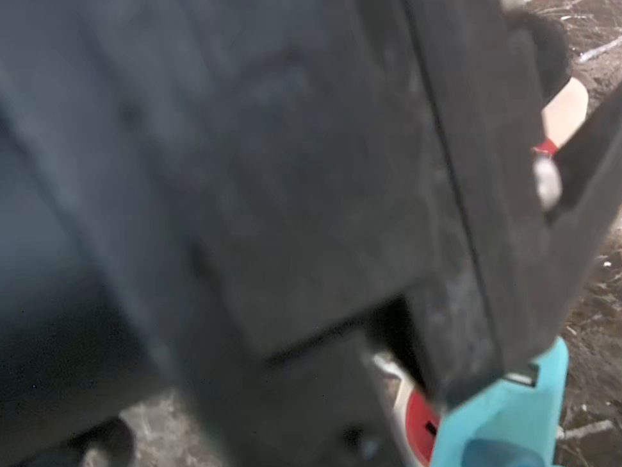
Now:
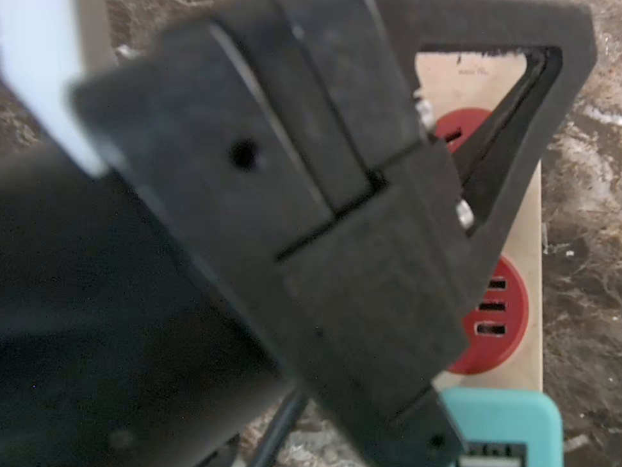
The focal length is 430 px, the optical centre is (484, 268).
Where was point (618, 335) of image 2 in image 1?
out of view
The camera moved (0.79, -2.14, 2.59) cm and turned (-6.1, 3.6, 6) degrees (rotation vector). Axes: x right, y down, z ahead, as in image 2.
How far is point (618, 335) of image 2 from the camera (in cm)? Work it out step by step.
Same point in image 1: out of view, so can't triangulate
Estimated depth ~ 15.6 cm
